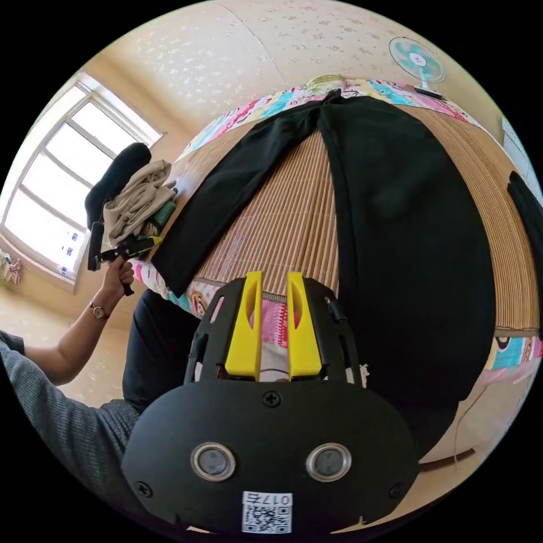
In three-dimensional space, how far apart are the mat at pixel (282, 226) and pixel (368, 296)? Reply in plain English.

A straight line from the mat at pixel (282, 226) to pixel (368, 296) would be 0.165 metres long.

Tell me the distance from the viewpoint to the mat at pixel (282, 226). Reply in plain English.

The camera sees the mat at pixel (282, 226) at a depth of 0.249 metres.

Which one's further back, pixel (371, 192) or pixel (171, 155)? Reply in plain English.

Measured from the camera, the farther of pixel (371, 192) and pixel (171, 155) is pixel (171, 155).

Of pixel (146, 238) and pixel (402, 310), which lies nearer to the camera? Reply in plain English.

Comparing pixel (146, 238) and pixel (402, 310), the smaller distance from the camera belongs to pixel (402, 310).

